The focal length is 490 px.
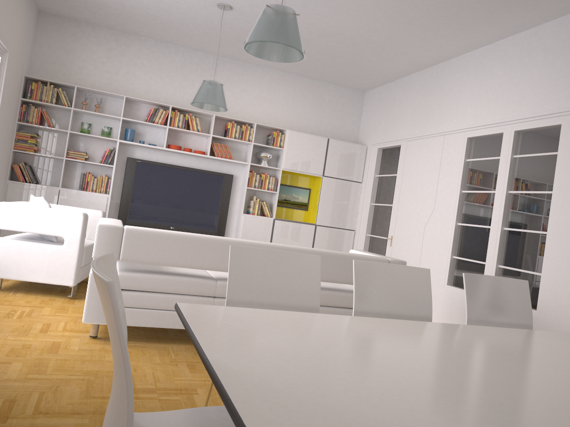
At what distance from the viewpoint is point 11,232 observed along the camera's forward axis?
676 cm

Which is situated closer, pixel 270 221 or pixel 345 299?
pixel 345 299

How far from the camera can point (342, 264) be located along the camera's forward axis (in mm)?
4194

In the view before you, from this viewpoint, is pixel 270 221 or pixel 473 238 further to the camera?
pixel 270 221

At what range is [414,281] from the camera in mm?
2678

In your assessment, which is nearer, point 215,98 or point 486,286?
point 486,286

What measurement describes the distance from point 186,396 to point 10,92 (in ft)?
16.5

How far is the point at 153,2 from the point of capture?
20.3 ft

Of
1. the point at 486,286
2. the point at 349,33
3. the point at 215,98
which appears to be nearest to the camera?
the point at 486,286

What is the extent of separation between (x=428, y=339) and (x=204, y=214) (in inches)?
247

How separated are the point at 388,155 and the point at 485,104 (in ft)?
8.82

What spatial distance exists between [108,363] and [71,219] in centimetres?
201

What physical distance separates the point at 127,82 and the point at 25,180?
6.76 ft

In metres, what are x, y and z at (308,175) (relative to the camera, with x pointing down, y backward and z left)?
(-0.46, -8.42, -0.39)

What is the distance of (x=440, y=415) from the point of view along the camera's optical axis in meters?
1.09

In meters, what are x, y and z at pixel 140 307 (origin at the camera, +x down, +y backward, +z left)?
(0.78, -3.67, 1.07)

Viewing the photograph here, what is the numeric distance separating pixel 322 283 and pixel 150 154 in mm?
4208

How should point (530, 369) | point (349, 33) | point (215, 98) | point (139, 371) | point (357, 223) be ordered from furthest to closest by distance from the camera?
point (357, 223), point (349, 33), point (215, 98), point (139, 371), point (530, 369)

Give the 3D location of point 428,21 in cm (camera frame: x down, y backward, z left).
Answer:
(-206, -558, -162)

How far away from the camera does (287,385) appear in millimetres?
1130

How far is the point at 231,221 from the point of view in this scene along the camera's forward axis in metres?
8.06

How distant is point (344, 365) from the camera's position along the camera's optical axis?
1.36m

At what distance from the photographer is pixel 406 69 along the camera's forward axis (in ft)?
24.0
